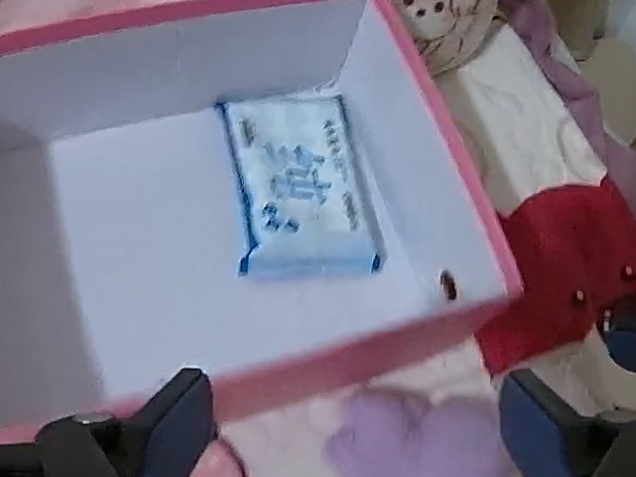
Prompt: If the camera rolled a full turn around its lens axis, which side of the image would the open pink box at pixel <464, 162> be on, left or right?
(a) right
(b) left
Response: a

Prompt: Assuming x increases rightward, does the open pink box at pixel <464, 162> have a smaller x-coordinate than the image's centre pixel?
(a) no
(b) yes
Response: a

